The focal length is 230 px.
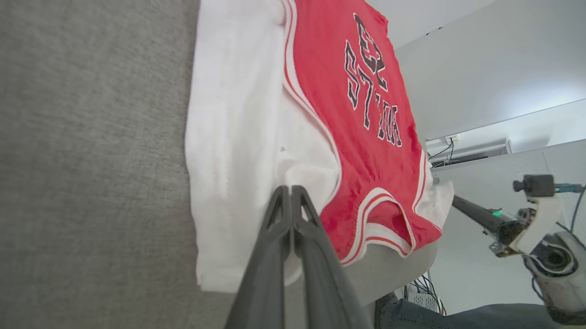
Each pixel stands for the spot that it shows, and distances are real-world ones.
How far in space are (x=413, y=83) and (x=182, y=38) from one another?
103.0 centimetres

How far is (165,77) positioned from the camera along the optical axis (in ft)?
0.32

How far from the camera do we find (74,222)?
74 millimetres

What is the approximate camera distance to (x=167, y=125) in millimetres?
96

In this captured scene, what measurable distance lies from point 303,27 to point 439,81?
97.9cm

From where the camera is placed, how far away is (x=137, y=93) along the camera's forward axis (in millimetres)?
89

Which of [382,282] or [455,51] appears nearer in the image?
[382,282]

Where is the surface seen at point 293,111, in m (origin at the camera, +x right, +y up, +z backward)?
(0.002, 0.029, -0.139)

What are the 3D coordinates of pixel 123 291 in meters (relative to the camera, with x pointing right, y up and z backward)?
(-0.063, -0.050, -0.082)

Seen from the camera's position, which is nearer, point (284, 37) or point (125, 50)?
point (125, 50)

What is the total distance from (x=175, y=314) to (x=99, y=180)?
0.06 m

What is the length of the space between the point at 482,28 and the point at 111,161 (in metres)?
0.97

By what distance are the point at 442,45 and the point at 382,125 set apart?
702 millimetres

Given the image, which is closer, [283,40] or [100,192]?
[100,192]

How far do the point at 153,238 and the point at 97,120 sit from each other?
49 millimetres

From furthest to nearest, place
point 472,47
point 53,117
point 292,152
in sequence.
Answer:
point 472,47 > point 292,152 > point 53,117

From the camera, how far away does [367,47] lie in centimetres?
26.2

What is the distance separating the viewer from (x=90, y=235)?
77mm

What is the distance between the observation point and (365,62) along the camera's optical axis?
25.0cm

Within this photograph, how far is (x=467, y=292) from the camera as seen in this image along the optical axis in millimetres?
1183

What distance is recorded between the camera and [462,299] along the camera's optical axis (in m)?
1.19

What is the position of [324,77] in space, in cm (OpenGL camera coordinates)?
(2.7, 6.4, -17.9)

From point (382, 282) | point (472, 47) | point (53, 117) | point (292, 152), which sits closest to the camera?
point (53, 117)
